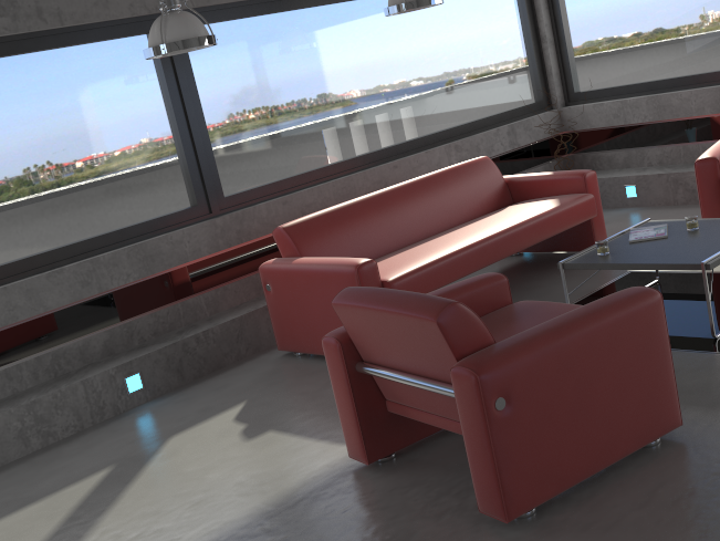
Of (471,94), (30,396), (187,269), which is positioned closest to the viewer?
(30,396)

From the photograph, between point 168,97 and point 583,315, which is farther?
point 168,97

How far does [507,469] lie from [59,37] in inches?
174

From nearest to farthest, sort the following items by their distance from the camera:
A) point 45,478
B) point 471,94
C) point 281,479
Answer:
point 281,479 < point 45,478 < point 471,94

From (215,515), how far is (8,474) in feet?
5.92

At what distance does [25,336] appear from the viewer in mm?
6240

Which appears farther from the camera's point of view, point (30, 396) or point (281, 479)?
point (30, 396)

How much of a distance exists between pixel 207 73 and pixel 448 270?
2.43m

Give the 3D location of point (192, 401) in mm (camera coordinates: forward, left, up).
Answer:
(6244, 1060, -829)

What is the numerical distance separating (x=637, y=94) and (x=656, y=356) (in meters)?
5.82

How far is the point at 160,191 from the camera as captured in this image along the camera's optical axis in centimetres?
704

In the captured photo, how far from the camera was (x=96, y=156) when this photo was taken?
671 cm

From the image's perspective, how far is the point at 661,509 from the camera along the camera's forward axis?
3.63 metres

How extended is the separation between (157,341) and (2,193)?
4.58ft

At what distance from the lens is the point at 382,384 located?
447cm

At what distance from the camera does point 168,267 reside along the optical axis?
22.7 feet

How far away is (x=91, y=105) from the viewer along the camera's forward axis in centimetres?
668

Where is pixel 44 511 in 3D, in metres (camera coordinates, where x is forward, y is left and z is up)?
(4.97, 1.59, -1.22)

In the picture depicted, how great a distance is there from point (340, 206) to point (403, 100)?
200 cm

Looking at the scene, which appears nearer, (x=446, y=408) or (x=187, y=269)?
(x=446, y=408)

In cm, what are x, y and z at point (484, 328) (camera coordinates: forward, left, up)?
(382, -49, -22)

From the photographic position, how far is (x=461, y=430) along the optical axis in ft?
13.4

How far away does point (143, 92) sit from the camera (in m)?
6.94
